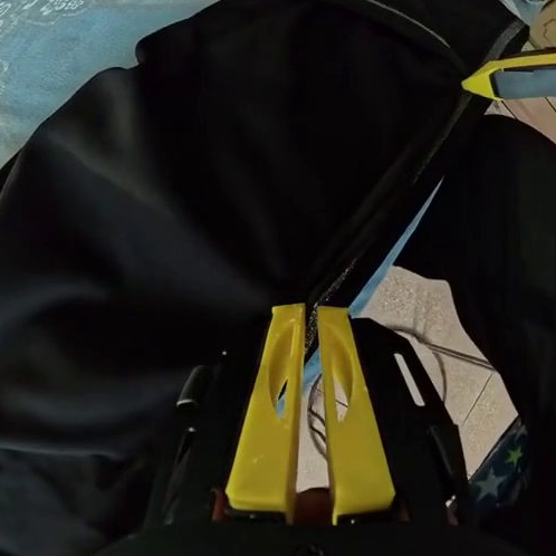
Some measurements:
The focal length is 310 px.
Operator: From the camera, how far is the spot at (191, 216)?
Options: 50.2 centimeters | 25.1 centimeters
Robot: 25.1 centimeters
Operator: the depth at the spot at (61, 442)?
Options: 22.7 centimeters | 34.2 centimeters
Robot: 22.7 centimeters
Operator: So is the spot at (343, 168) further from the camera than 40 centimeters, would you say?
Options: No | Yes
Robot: No
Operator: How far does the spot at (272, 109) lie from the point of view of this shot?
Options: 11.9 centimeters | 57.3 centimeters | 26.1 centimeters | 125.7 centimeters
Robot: 26.1 centimeters
